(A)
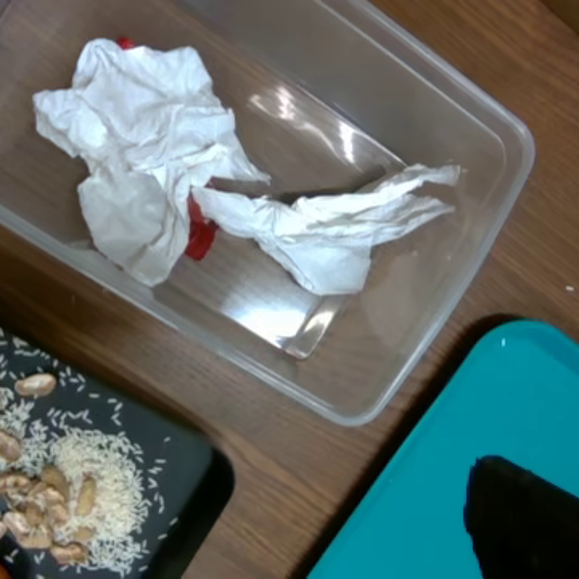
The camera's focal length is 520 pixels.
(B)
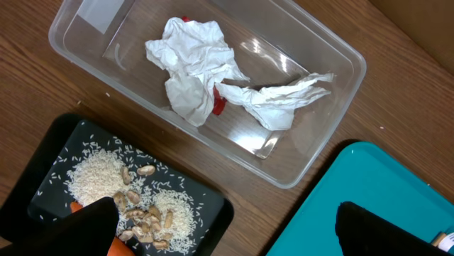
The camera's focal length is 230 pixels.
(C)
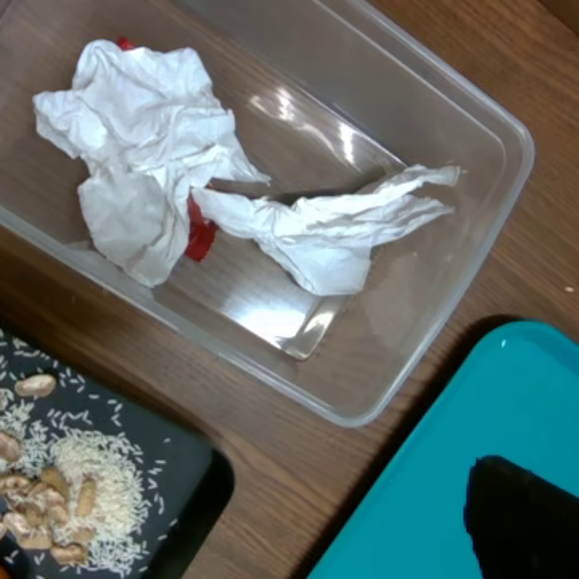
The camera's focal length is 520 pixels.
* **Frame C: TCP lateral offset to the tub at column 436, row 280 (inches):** right: 5
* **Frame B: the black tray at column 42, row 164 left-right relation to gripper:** left
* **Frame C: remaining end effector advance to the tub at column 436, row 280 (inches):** 8
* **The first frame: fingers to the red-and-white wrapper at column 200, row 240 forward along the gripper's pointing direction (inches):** 9
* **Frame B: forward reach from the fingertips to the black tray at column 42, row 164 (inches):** 8
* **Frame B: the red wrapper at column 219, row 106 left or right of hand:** left
